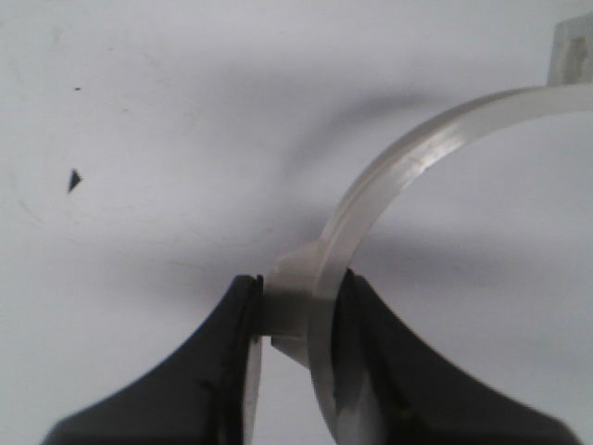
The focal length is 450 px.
How far is pixel (327, 311) from me, looking through this camera?
A) 4.5 inches B) 2.2 inches
A) 4.5 inches

How far into the scene is pixel (382, 285), counting from the camera?
A) 16.1 inches B) 8.3 inches
B) 8.3 inches

Quick one: depth of pixel (498, 189)?
A) 8.1 inches B) 4.3 inches
A) 8.1 inches

